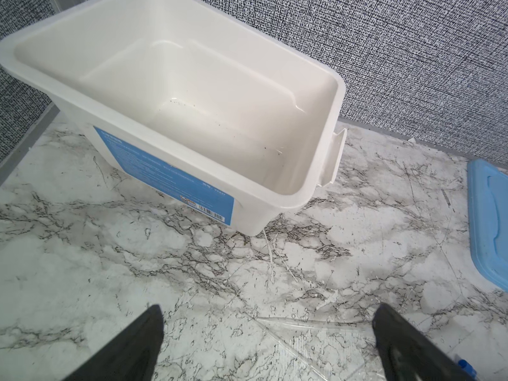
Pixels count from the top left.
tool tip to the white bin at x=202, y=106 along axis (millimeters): 405
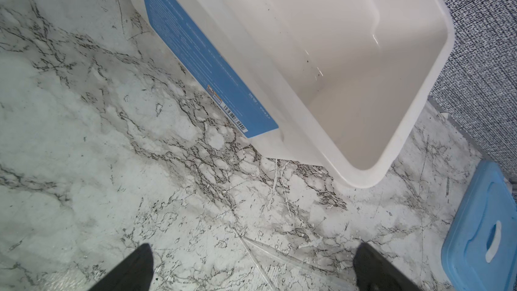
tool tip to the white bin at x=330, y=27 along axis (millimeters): 282
